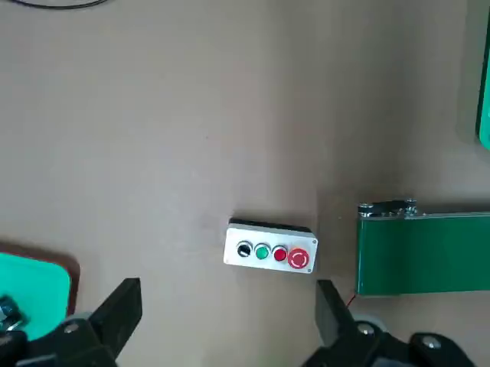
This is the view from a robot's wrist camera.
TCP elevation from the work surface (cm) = 45
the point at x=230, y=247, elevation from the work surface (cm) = 7
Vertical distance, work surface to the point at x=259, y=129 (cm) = 0
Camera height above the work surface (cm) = 59
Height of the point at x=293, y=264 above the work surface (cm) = 9
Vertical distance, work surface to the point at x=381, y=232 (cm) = 6
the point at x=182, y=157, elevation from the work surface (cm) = 0
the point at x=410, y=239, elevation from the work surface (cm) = 6
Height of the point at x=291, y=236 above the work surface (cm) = 7
